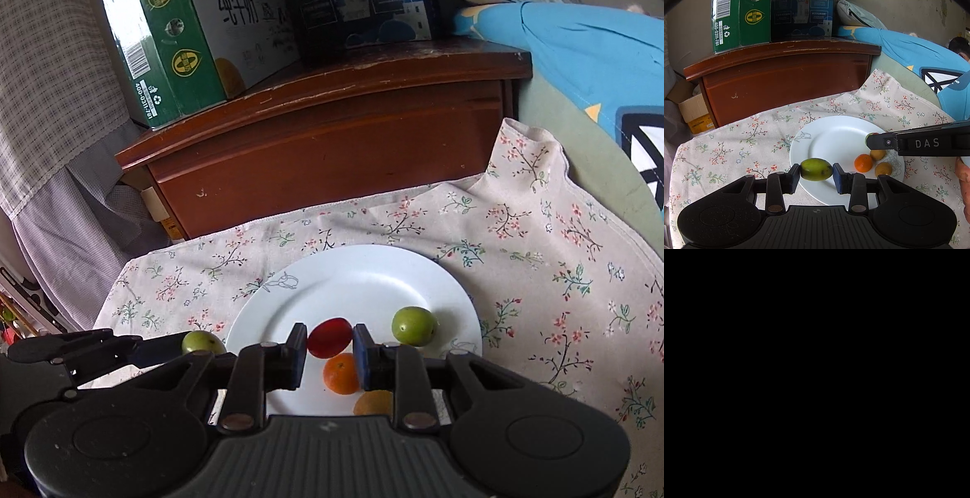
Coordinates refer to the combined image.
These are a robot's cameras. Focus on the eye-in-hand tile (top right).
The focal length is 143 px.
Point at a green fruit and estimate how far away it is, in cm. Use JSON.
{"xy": [816, 169], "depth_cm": 14.1}
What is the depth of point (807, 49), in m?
0.259
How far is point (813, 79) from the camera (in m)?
0.332
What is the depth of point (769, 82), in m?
0.285
